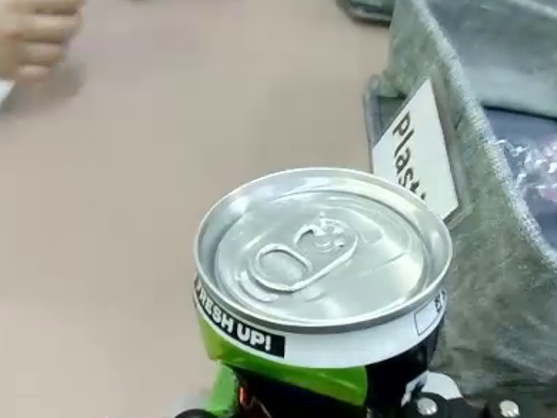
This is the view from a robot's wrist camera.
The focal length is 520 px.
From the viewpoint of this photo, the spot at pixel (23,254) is 29.4 centimeters away.
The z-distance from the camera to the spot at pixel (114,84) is 40.3 centimeters.
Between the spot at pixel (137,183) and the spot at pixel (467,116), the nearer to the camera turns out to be the spot at pixel (467,116).
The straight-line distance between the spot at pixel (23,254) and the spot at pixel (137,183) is 8.9 centimeters.
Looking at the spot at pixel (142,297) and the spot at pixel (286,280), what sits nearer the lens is the spot at pixel (286,280).
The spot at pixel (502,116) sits 40.6 centimeters from the camera.
